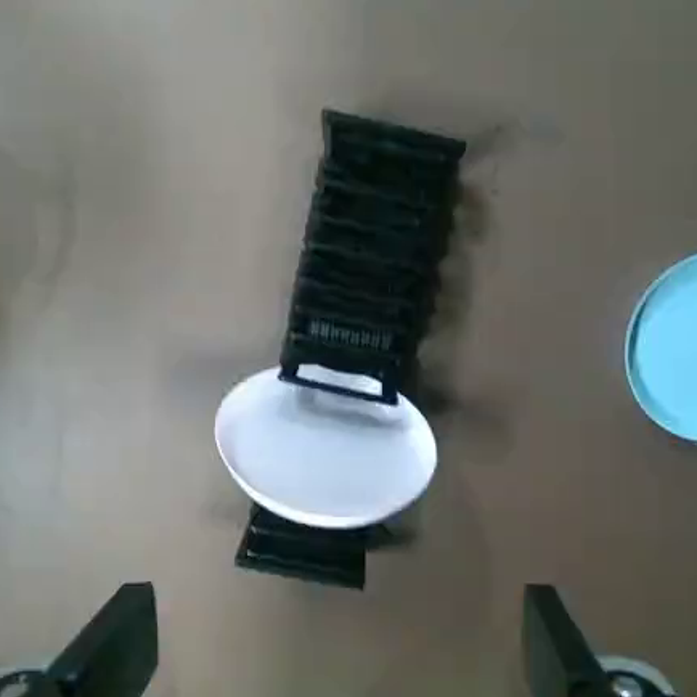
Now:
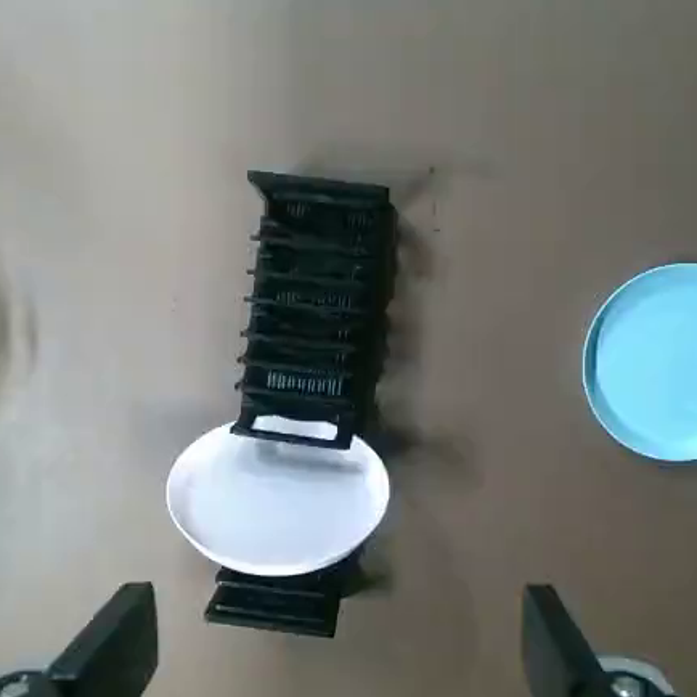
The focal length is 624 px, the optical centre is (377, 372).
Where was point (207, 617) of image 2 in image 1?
[238, 562]
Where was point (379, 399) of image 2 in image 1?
[421, 357]
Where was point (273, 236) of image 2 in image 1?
[333, 179]
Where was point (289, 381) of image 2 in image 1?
[336, 331]
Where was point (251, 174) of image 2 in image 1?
[326, 113]
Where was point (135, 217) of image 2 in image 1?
[186, 146]
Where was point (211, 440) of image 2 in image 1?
[257, 384]
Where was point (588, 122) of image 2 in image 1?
[659, 98]
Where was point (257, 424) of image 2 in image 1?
[300, 372]
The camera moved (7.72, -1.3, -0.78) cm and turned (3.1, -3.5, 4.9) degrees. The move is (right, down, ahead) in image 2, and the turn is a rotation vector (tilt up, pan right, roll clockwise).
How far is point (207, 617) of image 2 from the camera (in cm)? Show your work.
Same point in image 1: (238, 562)
Lens distortion: small
With the camera's turn undone = (238, 562) rotated by (-3.1, 3.5, -4.9) degrees = (294, 607)
Shift in x = 294 - 207 = 87 px
Pixels from centre = 294 - 377 = -83 px
Depth = (focal length · move right - pixels from centre · move ahead) / shift = (624 · 7.72 - (-83) · (-0.78)) / 87 = (4817.28 - 64.74) / 87 = 4752.54 / 87 = 54.6 cm
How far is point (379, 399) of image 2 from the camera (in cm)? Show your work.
Same point in image 1: (421, 357)
Lens distortion: small
With the camera's turn undone = (421, 357) rotated by (-3.1, 3.5, -4.9) degrees = (459, 385)
Shift in x = 459 - 379 = 80 px
Pixels from centre = 459 - 377 = 82 px
Depth = (focal length · move right - pixels from centre · move ahead) / shift = (624 · 7.72 - 82 · (-0.78)) / 80 = (4817.28 - (-63.96)) / 80 = 4881.24 / 80 = 61.0 cm
